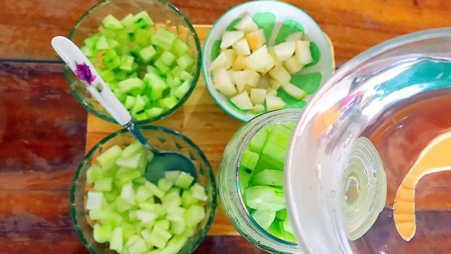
the diced pear chunk seen at column 223, row 82 max extent (cm): 2.6
the metal spoon depth (cm): 46.8
estimated 3D distance, the diced pear chunk seen at column 223, row 82 to the metal spoon seen at column 118, row 110 (cm): 9.0
